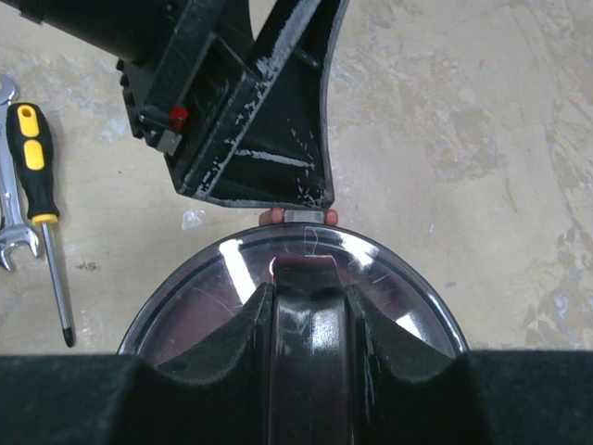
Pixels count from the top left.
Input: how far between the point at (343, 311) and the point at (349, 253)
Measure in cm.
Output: Roughly 5.8 centimeters in a straight line.
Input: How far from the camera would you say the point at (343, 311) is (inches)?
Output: I'd say 4.6 inches.
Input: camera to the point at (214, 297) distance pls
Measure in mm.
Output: I'd estimate 163 millimeters.
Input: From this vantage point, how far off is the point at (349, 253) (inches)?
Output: Its depth is about 6.8 inches.
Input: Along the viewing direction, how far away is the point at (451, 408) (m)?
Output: Depth: 0.041 meters.
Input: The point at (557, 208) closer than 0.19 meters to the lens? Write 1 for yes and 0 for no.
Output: 0
